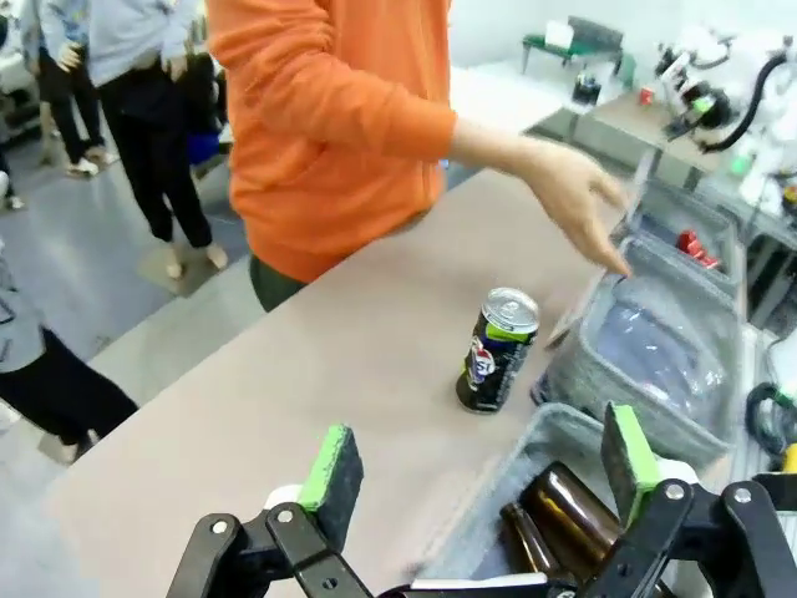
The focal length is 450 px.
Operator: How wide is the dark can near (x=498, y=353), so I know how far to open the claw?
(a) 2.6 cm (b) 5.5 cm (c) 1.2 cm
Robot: b
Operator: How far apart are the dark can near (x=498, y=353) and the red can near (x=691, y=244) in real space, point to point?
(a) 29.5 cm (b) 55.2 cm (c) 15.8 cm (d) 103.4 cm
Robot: b
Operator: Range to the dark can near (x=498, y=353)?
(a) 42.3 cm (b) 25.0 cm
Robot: a
